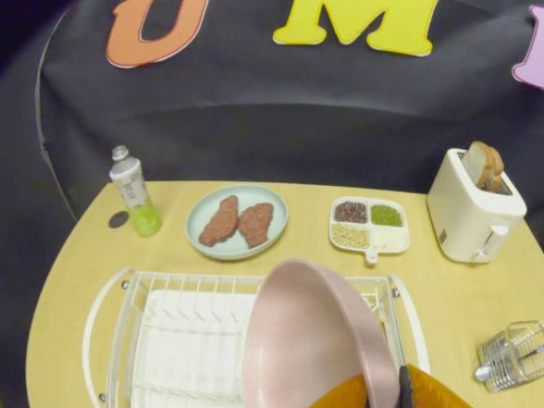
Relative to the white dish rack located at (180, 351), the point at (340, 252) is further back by 15 centimetres.
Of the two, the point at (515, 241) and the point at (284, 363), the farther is the point at (515, 241).
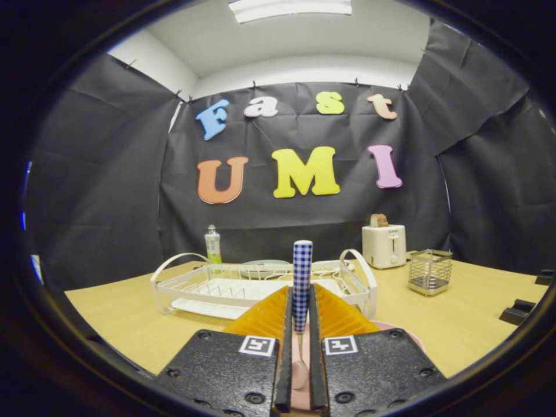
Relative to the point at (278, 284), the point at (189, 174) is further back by 56 centimetres.
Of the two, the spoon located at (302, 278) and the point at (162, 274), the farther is the point at (162, 274).
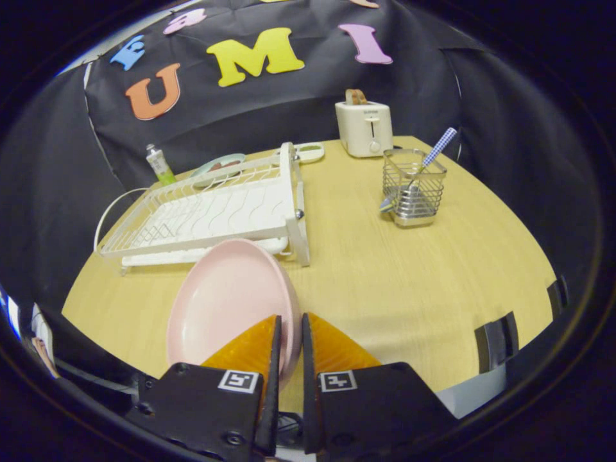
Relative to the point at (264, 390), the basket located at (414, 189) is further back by 22 centimetres.
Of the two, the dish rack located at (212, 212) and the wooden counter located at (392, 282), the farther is the dish rack.
